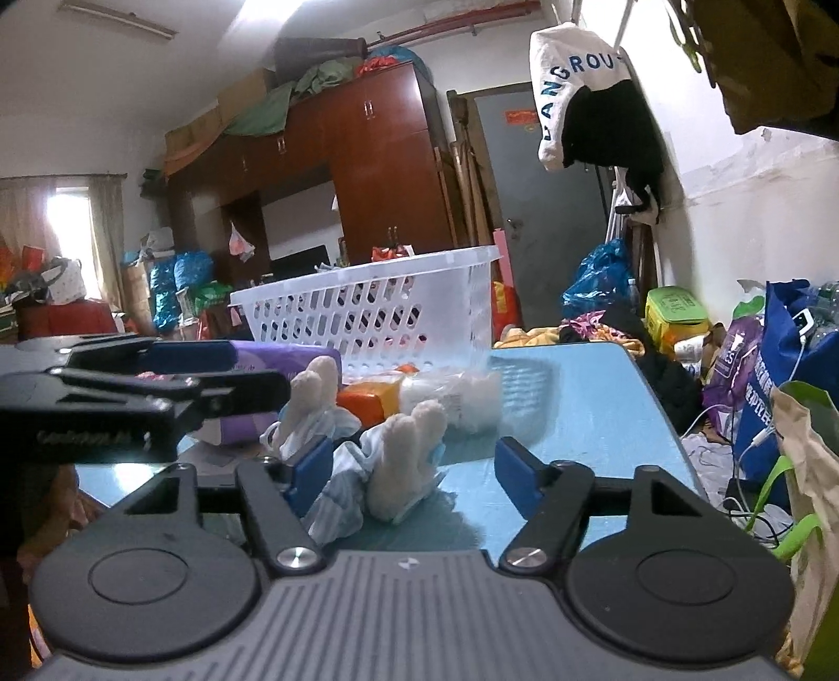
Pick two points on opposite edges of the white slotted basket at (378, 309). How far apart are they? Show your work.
Actual span: about 26.2 cm
Opposite edges: (253, 338), (491, 307)
Span in pixels = sqrt((491 - 253)^2 + (338 - 307)^2) = 240 px
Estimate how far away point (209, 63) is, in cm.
253.1
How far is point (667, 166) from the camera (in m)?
1.051
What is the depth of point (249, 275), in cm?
328.9
